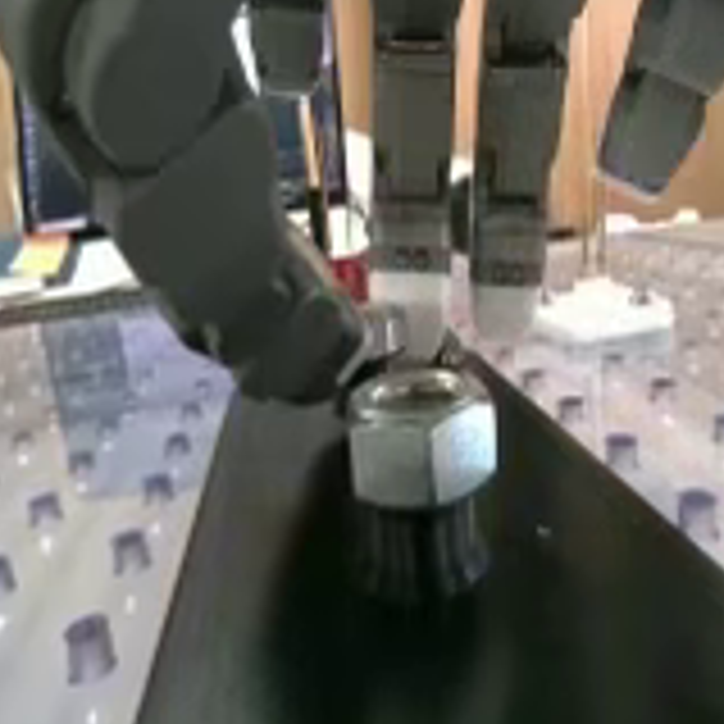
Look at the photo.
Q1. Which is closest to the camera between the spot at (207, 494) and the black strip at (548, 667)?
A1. The black strip at (548, 667).

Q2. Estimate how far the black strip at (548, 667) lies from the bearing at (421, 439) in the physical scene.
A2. 0.023 m.

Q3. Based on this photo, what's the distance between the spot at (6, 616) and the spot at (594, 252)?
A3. 0.330 m.

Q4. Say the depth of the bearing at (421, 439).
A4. 0.074 m.

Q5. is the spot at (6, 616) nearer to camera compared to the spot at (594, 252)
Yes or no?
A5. Yes.

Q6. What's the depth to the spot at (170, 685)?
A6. 0.071 m.

